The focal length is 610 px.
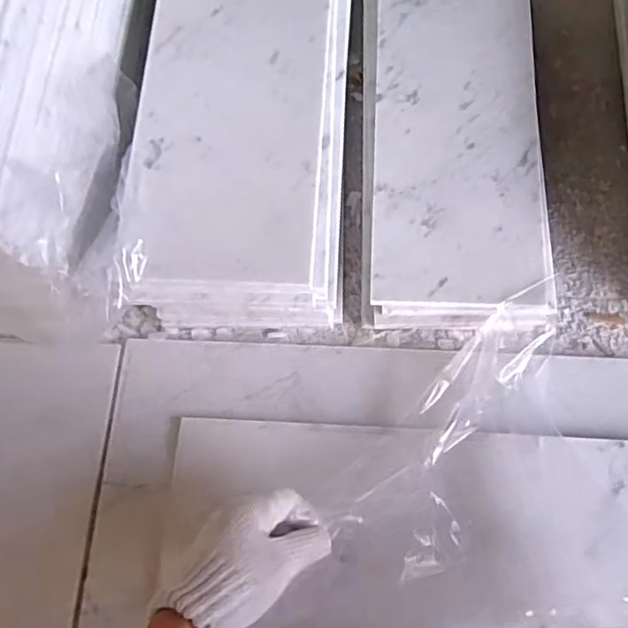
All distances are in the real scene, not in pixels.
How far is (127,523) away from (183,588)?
0.580 feet

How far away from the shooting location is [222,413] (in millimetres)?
533

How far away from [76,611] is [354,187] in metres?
0.440

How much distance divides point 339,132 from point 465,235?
0.150m

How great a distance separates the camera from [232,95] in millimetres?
535

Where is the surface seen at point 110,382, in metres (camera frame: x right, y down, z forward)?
(-0.176, 0.062, 0.557)

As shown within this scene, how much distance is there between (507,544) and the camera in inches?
17.81

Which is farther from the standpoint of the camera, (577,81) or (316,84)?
(577,81)

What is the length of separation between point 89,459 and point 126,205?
21.5cm

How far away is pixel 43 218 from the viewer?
46.9 cm

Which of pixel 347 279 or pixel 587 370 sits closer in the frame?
pixel 587 370

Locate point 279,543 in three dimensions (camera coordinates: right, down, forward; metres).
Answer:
(-0.022, 0.152, 0.398)

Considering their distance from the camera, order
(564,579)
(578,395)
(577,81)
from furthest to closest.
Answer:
(577,81)
(578,395)
(564,579)

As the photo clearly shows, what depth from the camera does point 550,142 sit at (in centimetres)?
61.3

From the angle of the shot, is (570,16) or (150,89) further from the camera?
(570,16)

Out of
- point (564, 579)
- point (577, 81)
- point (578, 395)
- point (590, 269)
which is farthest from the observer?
point (577, 81)

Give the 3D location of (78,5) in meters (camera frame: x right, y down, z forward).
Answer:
(-0.178, -0.236, 0.505)

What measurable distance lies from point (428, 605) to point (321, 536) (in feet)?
0.300

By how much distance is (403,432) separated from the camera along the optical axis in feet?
1.624

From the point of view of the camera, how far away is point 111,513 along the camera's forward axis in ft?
1.709

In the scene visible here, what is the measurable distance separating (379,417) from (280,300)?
12.9 centimetres

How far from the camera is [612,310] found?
0.541 meters

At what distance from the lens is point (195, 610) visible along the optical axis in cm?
34.5
